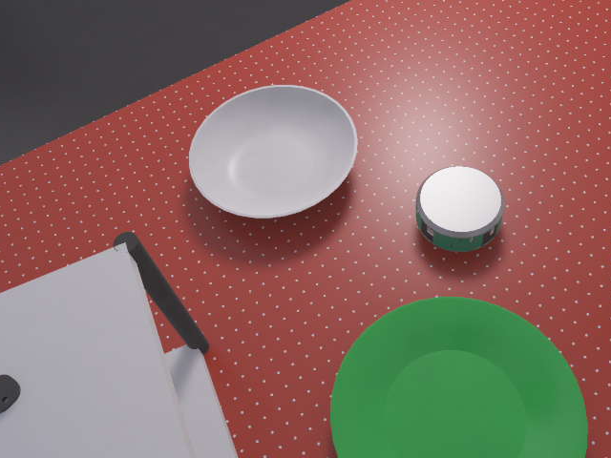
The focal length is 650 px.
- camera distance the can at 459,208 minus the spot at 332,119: -97mm
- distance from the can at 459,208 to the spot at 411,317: 117mm
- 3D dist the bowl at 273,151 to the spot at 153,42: 1349mm
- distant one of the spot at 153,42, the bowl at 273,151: The spot at 153,42
